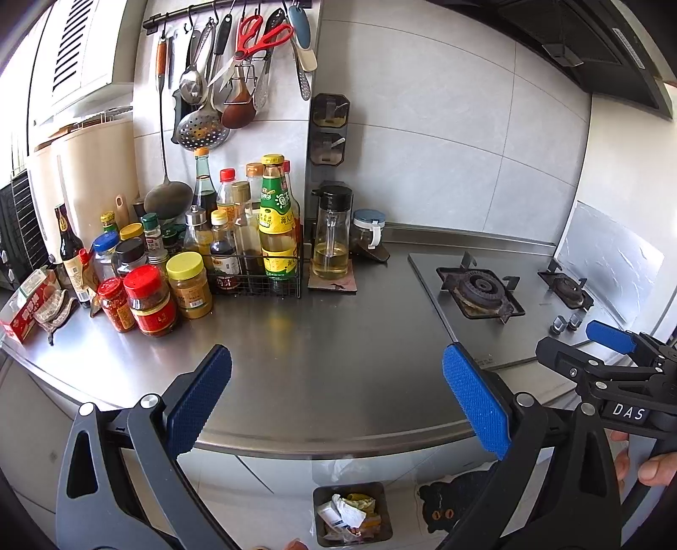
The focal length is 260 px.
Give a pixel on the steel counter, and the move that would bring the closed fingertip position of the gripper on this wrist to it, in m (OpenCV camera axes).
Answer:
(338, 338), offset (0.000, 0.078, 0.308)

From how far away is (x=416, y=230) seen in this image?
760 millimetres

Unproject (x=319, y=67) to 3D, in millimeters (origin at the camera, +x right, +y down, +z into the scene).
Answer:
(-48, -511, 500)

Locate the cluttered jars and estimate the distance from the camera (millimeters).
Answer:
(150,300), 340 millimeters

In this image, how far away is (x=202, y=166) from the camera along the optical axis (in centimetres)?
43.4

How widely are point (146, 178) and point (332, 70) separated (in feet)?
1.76

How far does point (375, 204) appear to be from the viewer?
72.7cm

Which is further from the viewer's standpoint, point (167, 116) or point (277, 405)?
point (167, 116)

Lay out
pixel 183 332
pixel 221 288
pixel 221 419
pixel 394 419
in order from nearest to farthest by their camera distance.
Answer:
pixel 221 419 < pixel 394 419 < pixel 183 332 < pixel 221 288

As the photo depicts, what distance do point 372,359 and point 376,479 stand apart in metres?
0.44

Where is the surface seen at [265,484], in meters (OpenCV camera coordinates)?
(-0.205, 0.589, 0.527)

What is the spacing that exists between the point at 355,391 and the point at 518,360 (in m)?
0.32

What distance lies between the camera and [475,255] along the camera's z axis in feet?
2.48

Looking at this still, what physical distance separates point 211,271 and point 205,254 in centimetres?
4.0

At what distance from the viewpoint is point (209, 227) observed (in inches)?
17.86

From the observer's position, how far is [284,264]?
0.48 meters

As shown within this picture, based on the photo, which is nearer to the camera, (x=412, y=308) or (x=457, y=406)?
(x=457, y=406)

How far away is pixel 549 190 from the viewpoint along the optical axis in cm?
71.7

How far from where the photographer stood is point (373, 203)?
0.72m
